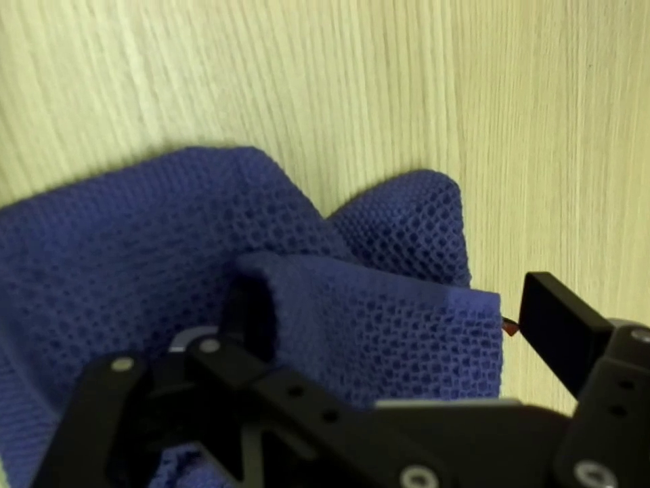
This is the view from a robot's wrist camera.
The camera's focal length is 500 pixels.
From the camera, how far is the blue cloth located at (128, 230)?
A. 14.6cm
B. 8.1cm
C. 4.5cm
A. 14.6cm
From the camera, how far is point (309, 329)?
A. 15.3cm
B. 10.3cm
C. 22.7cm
A. 15.3cm
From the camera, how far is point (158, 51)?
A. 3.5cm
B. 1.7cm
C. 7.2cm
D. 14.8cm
D. 14.8cm
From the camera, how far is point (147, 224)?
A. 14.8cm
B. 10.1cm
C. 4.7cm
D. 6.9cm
A. 14.8cm
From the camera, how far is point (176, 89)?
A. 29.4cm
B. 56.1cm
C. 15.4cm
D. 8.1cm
C. 15.4cm
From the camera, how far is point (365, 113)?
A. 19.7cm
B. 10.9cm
A. 19.7cm
